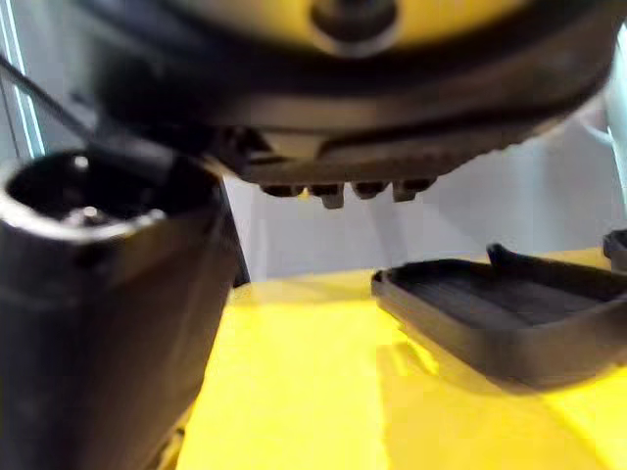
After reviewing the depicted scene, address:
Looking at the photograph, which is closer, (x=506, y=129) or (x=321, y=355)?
(x=506, y=129)

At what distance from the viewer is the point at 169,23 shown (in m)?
0.045

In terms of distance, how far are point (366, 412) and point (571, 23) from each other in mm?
202

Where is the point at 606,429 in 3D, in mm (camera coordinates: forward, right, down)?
(143, 140, 92)

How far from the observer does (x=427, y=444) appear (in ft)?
0.517

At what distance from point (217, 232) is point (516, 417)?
0.615ft

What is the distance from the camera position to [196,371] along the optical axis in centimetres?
7.4

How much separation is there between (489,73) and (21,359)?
0.288 feet

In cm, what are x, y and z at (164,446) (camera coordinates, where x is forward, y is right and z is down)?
(7.1, -3.7, 4.9)

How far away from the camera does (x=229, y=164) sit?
65 mm

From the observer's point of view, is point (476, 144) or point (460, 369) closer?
point (476, 144)

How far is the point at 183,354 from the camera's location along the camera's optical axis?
0.068 meters

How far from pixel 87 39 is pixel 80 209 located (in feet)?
0.097

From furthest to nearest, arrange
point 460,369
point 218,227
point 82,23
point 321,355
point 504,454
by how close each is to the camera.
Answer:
point 321,355
point 460,369
point 504,454
point 218,227
point 82,23

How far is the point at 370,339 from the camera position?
0.275 meters

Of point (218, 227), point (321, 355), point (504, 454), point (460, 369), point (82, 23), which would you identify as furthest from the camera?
point (321, 355)

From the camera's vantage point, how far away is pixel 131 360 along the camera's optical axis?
0.057 m

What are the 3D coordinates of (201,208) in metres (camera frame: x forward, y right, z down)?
(0.062, -0.025, -0.007)

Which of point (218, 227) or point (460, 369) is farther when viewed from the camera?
point (460, 369)

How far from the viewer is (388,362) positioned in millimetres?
233

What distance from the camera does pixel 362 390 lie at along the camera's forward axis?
0.688 ft

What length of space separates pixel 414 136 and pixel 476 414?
0.572 ft

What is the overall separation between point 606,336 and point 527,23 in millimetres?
187
